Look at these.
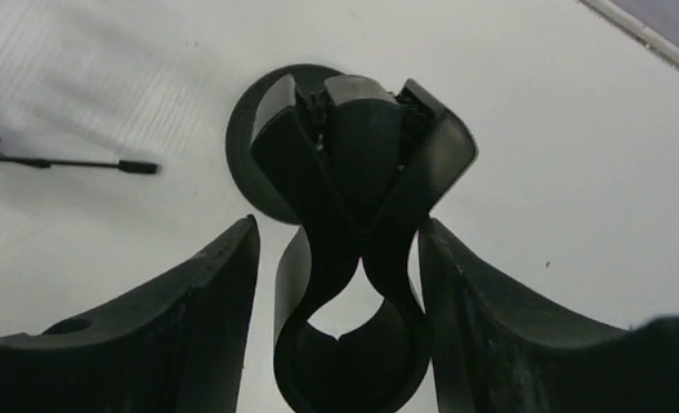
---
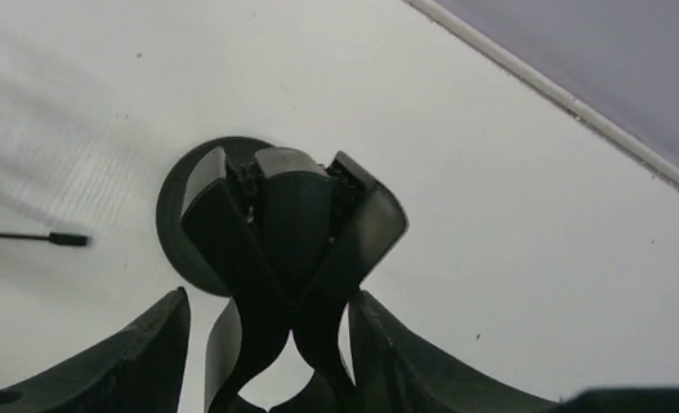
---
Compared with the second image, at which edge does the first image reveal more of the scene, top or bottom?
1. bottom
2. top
1
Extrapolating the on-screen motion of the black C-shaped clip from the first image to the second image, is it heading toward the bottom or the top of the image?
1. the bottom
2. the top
1
